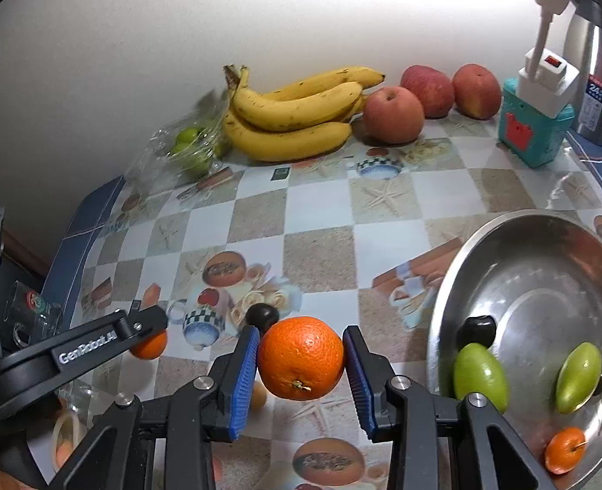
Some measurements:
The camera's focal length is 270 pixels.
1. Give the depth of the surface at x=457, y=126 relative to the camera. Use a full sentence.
The camera sees the surface at x=457, y=126 at a depth of 28.3 centimetres.
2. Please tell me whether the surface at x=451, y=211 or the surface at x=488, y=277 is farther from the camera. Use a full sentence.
Comparing the surface at x=488, y=277 and the surface at x=451, y=211, the more distant object is the surface at x=451, y=211.
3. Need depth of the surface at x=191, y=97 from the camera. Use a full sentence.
From where the picture was taken, the surface at x=191, y=97 is about 38.9 centimetres away.
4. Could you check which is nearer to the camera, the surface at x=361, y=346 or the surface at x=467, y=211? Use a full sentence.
Between the surface at x=361, y=346 and the surface at x=467, y=211, the one that comes first in depth is the surface at x=361, y=346.
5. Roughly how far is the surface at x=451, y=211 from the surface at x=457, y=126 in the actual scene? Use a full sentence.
The real-world distance between the surface at x=451, y=211 and the surface at x=457, y=126 is approximately 15.6 centimetres.
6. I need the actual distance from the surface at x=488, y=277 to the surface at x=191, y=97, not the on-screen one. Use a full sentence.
Taking depth into account, the surface at x=488, y=277 and the surface at x=191, y=97 are 49.4 centimetres apart.
